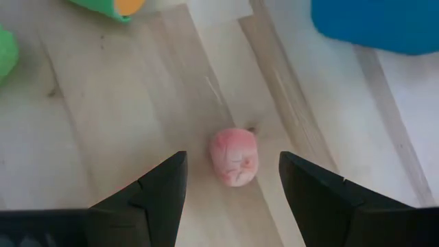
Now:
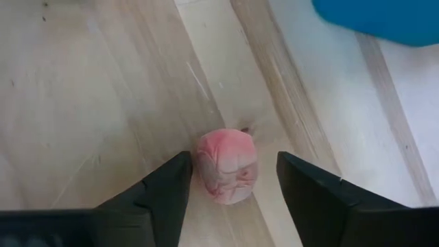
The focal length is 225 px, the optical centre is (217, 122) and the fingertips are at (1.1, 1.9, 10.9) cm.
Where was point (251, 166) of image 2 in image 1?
[252, 157]
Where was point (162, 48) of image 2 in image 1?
[185, 65]
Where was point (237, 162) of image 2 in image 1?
[241, 153]
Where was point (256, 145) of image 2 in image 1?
[256, 141]
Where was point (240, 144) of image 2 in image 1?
[244, 140]
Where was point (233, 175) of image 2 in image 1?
[238, 163]
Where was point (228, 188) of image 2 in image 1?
[234, 173]
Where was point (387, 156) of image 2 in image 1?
[382, 154]
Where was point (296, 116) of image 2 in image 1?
[296, 119]
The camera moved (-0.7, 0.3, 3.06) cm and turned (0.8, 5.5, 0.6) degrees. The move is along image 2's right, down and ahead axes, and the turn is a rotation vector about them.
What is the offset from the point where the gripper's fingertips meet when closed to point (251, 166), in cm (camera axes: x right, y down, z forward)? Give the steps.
In image 1: (252, 157)
Lens distortion: small
With the camera's turn undone = (252, 157) rotated by (-0.8, -5.5, -0.6) degrees = (231, 160)
Disparity in x = 231 − 251 = -20 px
Pixels from centre = 231 − 217 = 14 px
Depth = (focal length × move right − pixels from centre × move ahead) / disparity = (225 × (-0.7) − 14 × 3.06) / (-20) = (-157.5 − 42.84) / (-20) = -200.34 / (-20) = 10.0 cm
Right of the camera = (x − centre x) × depth / focal length = (251 − 217) × 10.0 / 225 = 1.5 cm
Down from the camera = (y − centre y) × depth / focal length = (166 − 122) × 10.0 / 225 = 2.0 cm
From the fingertips = (right, down, depth) − fingertips = (1.5, 2.0, 10.0) − (1.1, 1.9, 10.9) = (0.4, 0.1, -0.9) cm
Would the fingertips close on that exact spot? yes
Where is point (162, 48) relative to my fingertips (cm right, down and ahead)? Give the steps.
In image 1: (185, 65)
Lens distortion: small
With the camera's turn undone = (185, 65) rotated by (-0.8, -5.5, -0.6) degrees = (162, 68)
Disparity in y = 68 − 48 = 20 px
Pixels from centre = 68 − 122 = -54 px
Depth = (focal length × move down − pixels from centre × move ahead) / disparity = (225 × 0.3 − (-54) × 3.06) / 20 = (67.5 − (-165.24)) / 20 = 232.74 / 20 = 11.6 cm
Right of the camera = (x − centre x) × depth / focal length = (162 − 217) × 11.6 / 225 = -2.8 cm
Down from the camera = (y − centre y) × depth / focal length = (48 − 122) × 11.6 / 225 = -3.8 cm
From the fingertips = (right, down, depth) − fingertips = (-2.8, -3.8, 11.6) − (1.1, 1.9, 10.9) = (-3.9, -5.7, 0.7) cm
Would the fingertips close on that exact spot? no
